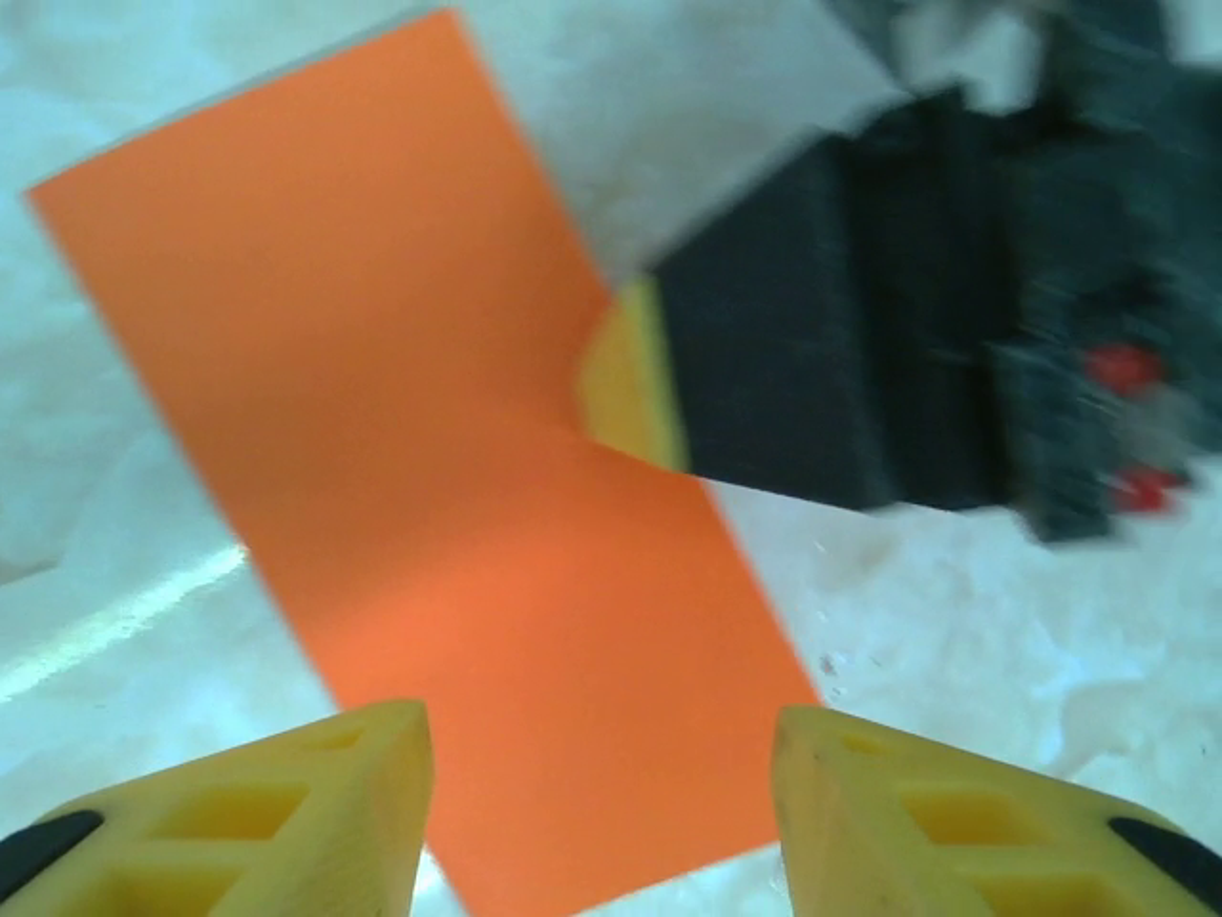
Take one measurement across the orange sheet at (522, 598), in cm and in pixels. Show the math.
True size ~ 21.0 cm
Endpoints: (237, 98), (678, 871)
Apparent size = sqrt((678 - 237)**2 + (871 - 98)**2) = 890 px
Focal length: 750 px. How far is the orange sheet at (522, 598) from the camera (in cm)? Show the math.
Distance = focal length * true size / apparent size = 750 * 21.0 / 890 = 17.7 cm
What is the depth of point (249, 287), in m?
0.160
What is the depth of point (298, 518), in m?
0.164
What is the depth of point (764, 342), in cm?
10.8
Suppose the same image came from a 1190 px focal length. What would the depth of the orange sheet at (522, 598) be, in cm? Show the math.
Distance = focal length * true size / apparent size = 1190 * 21.0 / 890 = 28.1 cm
